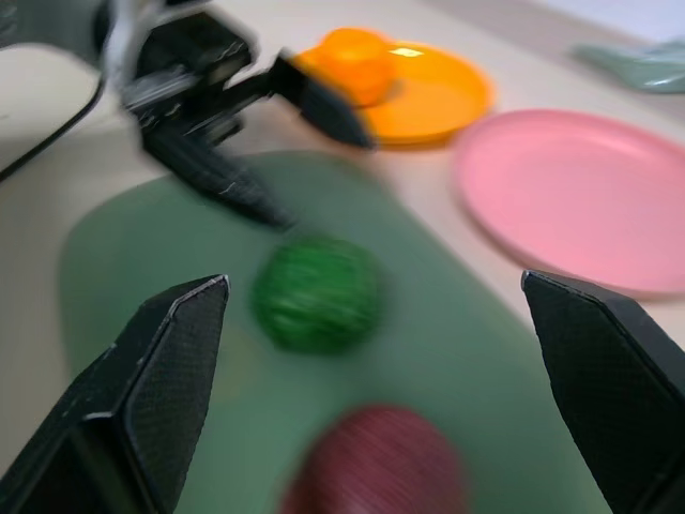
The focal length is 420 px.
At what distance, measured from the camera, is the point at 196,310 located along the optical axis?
0.081 meters

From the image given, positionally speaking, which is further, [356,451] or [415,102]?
[415,102]

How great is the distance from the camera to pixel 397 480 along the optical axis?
12.7 cm

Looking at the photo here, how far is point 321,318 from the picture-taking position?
0.182 metres

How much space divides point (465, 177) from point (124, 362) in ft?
0.959

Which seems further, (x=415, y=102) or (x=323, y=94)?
(x=415, y=102)

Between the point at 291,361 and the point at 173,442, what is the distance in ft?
0.463

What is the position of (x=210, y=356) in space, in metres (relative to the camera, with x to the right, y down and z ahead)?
(-0.027, 0.021, 0.088)

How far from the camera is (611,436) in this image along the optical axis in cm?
6.9

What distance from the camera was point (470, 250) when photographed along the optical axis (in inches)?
10.64

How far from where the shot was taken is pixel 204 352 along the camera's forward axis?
8.5cm

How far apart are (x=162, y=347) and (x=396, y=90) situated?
0.401m

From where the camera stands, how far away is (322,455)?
0.137 m

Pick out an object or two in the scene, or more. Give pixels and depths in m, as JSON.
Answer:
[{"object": "packet", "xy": [642, 64], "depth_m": 0.456}]

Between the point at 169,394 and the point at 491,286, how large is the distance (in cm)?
21.7

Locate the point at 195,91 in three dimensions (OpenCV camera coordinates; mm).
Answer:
(-70, -82, 209)

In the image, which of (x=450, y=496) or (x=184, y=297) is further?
(x=450, y=496)

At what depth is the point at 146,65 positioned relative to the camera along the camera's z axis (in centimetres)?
20.5
